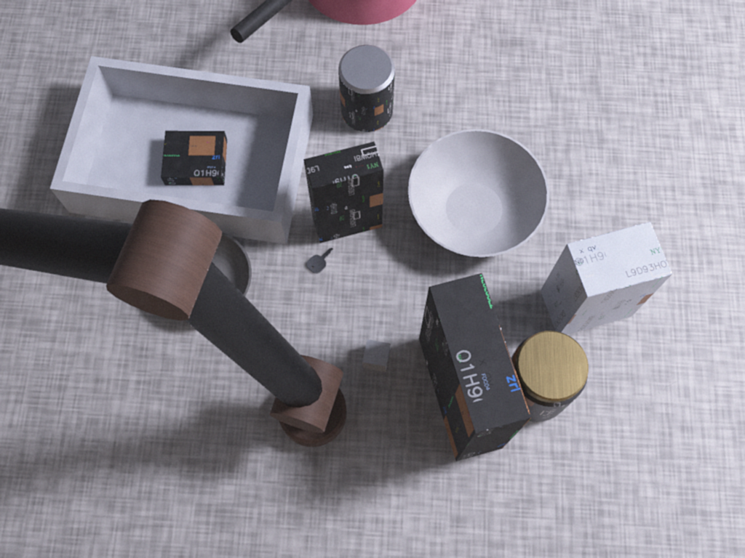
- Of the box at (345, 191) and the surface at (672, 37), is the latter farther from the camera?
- yep
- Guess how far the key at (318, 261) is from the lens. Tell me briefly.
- It's roughly 115.1 centimeters from the lens.
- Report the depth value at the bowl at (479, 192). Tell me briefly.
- I'd estimate 118.5 centimeters.
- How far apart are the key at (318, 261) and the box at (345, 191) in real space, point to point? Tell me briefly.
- Somewhere around 14.7 centimeters.
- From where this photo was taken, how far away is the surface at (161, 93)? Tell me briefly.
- That's 121.3 centimeters.
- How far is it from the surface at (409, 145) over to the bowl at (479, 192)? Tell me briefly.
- approx 11.9 centimeters
